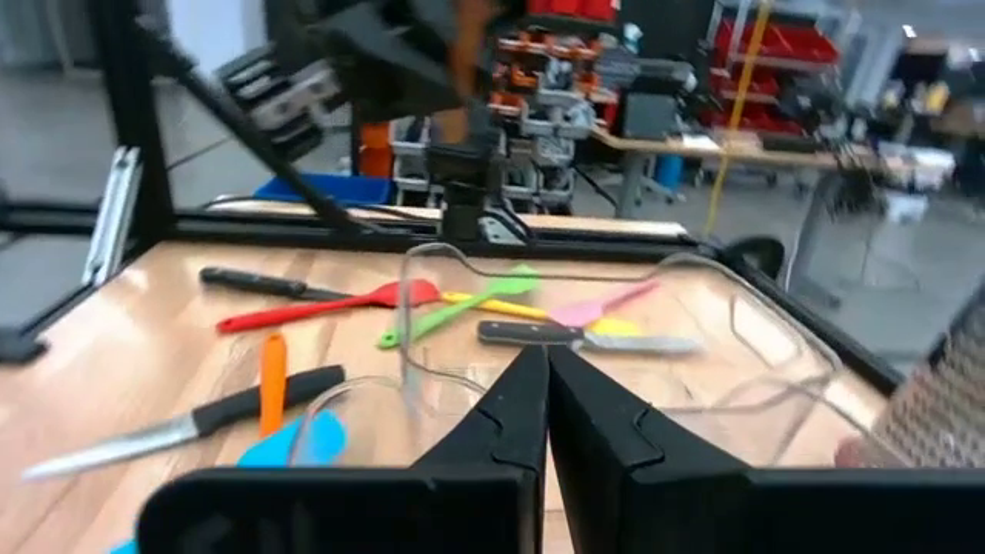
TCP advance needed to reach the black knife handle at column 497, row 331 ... 32.0 cm
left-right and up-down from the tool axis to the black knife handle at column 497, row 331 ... left: 1.1 cm and down: 15.6 cm
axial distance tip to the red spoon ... 37.4 cm
